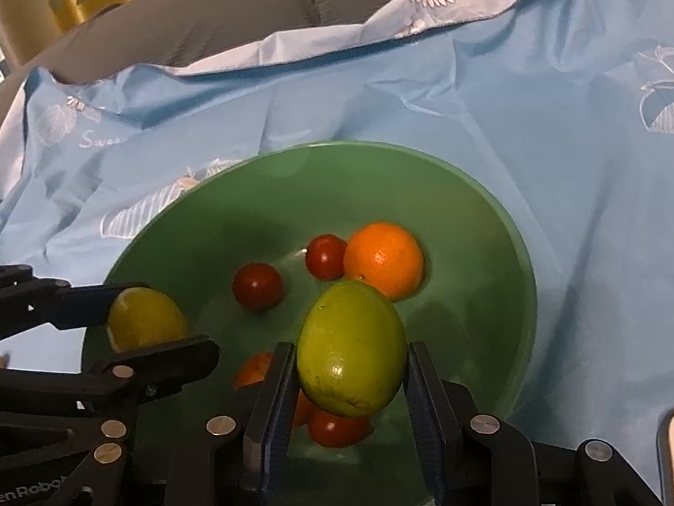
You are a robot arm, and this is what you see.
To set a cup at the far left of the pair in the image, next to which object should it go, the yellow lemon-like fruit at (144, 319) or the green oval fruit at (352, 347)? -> the yellow lemon-like fruit
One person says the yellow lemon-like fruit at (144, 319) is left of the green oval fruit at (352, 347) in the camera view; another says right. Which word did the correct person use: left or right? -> left
